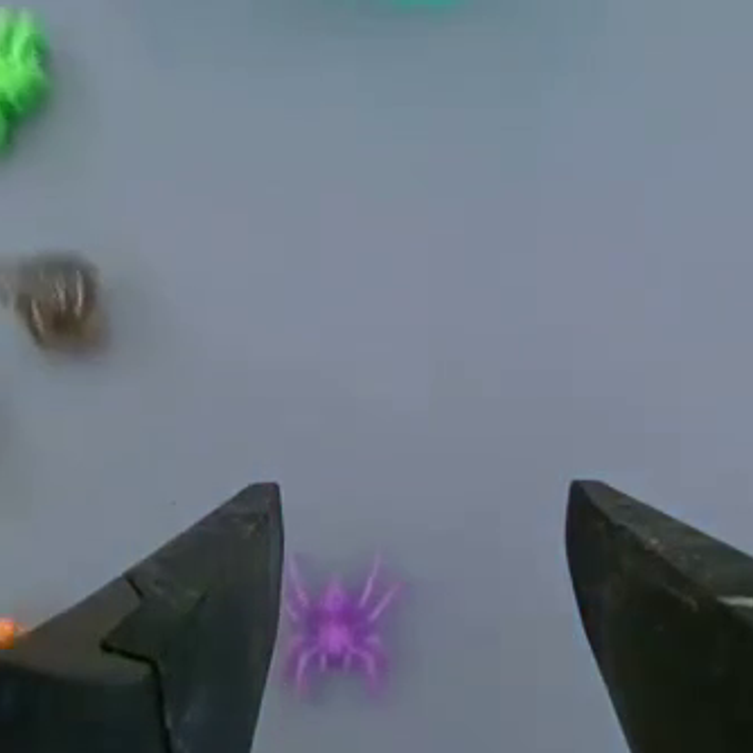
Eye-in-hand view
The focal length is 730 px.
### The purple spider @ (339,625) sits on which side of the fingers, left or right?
left

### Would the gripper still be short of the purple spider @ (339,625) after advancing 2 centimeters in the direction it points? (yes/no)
yes

